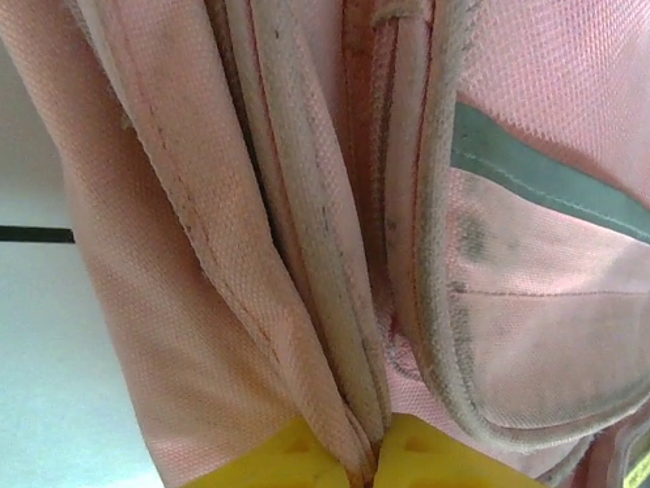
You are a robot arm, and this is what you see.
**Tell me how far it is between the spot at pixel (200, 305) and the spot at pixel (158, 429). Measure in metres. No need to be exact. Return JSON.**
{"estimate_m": 0.03}

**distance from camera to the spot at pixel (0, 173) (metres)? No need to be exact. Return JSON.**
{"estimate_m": 0.12}

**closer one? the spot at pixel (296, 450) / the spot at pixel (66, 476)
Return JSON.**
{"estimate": "spot at pixel (296, 450)"}

